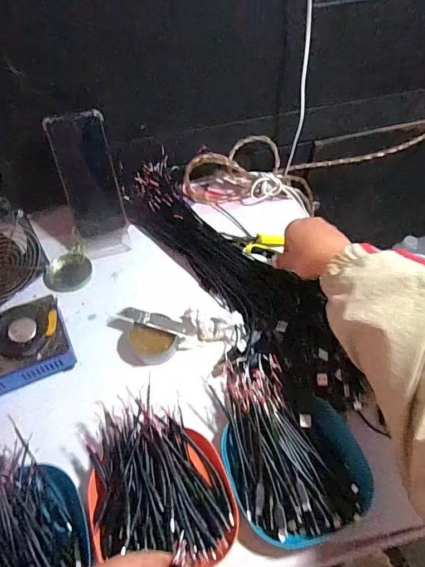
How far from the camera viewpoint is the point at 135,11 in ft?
1.770

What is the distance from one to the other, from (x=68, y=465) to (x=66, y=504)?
44 mm

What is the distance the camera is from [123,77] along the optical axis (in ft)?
1.893

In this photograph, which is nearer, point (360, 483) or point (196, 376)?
point (360, 483)

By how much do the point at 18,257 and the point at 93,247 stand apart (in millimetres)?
109

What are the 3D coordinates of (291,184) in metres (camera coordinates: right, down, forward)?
(0.137, -0.170, 0.701)

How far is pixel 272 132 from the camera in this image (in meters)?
0.658

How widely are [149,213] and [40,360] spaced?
0.281 meters

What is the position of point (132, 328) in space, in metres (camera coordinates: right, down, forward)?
(-0.104, 0.059, 0.491)

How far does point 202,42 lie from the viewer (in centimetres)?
58.4

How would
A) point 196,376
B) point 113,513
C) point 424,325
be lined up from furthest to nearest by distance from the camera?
point 196,376
point 113,513
point 424,325

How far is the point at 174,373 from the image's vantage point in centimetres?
47.8

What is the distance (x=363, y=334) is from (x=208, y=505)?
0.221 meters

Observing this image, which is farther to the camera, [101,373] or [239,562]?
[101,373]

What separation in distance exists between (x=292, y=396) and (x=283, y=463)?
83mm

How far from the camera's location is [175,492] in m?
0.360

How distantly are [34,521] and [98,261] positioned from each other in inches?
13.90

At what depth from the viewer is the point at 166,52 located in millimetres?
579

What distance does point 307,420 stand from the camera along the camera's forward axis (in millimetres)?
409

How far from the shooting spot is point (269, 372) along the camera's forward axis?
1.437ft

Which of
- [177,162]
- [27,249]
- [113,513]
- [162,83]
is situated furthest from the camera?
[177,162]

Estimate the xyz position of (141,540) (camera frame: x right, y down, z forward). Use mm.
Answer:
(-65, 236, 332)

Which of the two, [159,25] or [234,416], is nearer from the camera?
[234,416]
